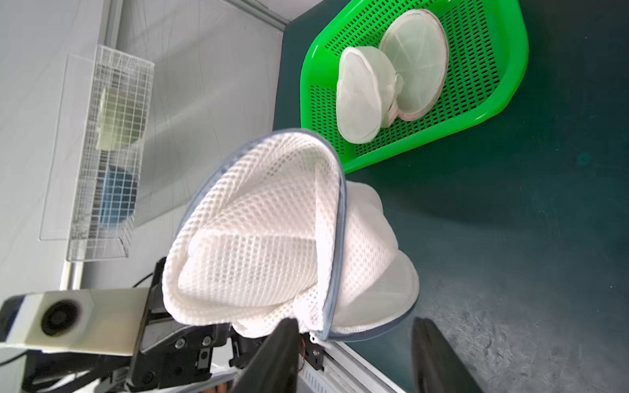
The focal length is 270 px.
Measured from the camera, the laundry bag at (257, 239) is 6.1 inches away.
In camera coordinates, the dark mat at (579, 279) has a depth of 9.9 inches.
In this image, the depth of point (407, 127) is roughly 17.1 inches.
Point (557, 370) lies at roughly 10.3 inches from the camera.
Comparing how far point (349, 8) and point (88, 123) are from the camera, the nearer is point (349, 8).
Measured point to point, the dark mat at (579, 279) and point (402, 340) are 10.0 inches apart.
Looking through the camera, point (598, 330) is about 9.3 inches away.
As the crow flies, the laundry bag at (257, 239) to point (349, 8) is 17.0 inches.
